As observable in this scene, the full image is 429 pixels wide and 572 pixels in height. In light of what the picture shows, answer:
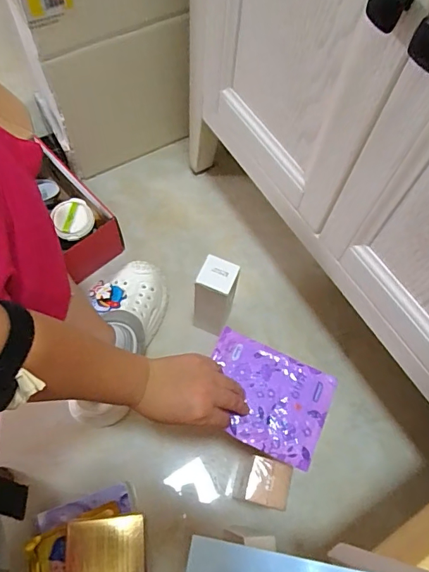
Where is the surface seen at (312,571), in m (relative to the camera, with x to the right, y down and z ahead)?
(0.042, 0.122, 0.189)

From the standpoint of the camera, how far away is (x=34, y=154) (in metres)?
0.501

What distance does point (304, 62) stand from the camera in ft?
1.537

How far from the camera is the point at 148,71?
0.752m

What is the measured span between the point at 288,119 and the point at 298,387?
331mm

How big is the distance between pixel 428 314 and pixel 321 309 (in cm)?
28.3

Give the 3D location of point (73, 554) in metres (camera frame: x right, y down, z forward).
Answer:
(-0.169, 0.322, 0.531)

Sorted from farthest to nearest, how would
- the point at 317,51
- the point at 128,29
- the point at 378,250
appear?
the point at 128,29
the point at 378,250
the point at 317,51

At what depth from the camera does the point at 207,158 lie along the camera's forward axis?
86.0 centimetres

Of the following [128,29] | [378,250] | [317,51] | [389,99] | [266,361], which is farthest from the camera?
[128,29]

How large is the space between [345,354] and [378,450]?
0.511 ft

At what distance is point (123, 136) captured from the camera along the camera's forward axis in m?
0.866

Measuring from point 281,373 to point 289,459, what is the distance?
0.102 m

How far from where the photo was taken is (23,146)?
48.4 cm

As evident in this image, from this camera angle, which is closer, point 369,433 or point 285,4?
point 285,4

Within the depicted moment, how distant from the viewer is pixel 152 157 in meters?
0.895

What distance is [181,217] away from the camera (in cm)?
83.7

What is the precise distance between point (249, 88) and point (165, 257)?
0.330 metres

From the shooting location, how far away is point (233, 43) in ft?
1.878

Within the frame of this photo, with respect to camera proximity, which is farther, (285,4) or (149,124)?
(149,124)

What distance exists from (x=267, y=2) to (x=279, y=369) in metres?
0.424

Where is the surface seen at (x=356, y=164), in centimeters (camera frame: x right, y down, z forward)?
(14.7, -12.6, 46.0)

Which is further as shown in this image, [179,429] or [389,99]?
[179,429]
